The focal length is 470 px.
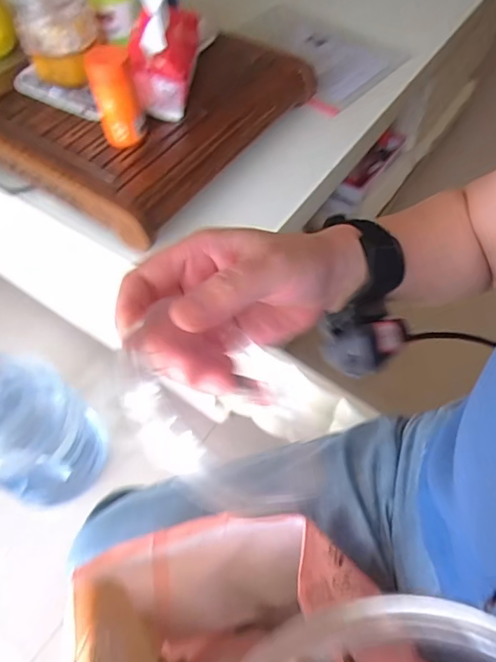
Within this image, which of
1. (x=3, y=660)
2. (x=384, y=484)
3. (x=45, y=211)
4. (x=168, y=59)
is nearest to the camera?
(x=384, y=484)

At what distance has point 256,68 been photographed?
723 millimetres

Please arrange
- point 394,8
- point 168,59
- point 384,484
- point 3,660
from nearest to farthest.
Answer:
point 384,484 < point 168,59 < point 3,660 < point 394,8

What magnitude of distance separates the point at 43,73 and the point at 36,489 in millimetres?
656

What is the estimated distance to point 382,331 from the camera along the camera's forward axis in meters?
0.31

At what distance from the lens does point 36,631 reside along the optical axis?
0.77 metres

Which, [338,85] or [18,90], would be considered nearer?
[18,90]

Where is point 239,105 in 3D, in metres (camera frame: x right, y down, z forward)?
(-0.011, -0.317, 0.661)

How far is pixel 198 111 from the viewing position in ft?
2.14

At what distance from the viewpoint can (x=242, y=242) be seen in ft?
0.77

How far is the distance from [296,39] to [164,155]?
50.4 centimetres

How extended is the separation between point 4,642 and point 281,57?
1.03 m

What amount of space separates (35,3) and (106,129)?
0.537 ft

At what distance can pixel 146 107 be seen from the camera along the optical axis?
61.6 centimetres

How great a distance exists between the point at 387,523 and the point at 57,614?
65.2 centimetres

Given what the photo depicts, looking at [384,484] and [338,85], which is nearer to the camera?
[384,484]

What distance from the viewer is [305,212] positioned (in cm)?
70.0

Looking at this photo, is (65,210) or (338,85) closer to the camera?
(65,210)

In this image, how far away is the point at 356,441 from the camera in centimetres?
48.8

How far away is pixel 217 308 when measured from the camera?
0.20m

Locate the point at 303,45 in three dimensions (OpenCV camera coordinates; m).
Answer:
(0.107, -0.545, 0.898)

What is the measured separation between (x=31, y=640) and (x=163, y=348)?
0.81 m

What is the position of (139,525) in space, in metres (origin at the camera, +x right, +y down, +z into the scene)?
(-0.107, 0.191, 0.461)
